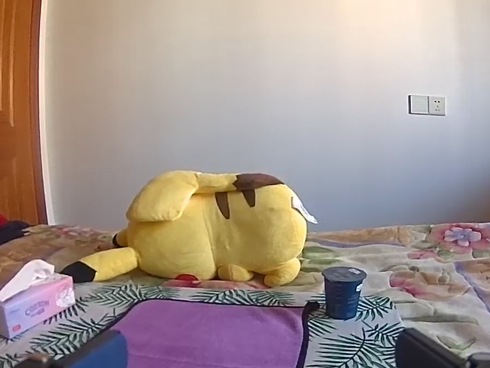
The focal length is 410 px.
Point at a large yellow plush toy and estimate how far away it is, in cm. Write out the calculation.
Pixel: (232, 227)
Opposite edges: (188, 273), (191, 171)
Size in the image = sqrt((191 - 188)^2 + (273 - 171)^2) = 102 px
Physical size: about 20.6 cm
Depth = focal length * physical size / size in the image = 410 * 20.6 / 102 = 82.8 cm
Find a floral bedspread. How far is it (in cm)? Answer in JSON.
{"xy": [455, 282], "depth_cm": 73.2}
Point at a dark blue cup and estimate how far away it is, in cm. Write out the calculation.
Pixel: (342, 279)
Opposite edges: (344, 267), (344, 319)
Size in the image = 319 - 267 = 52 px
Physical size: about 7.7 cm
Depth = focal length * physical size / size in the image = 410 * 7.7 / 52 = 60.7 cm
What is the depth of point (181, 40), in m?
1.66
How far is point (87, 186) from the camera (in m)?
1.90
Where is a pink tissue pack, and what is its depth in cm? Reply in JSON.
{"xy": [9, 317], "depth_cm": 48.7}
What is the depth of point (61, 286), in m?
0.58
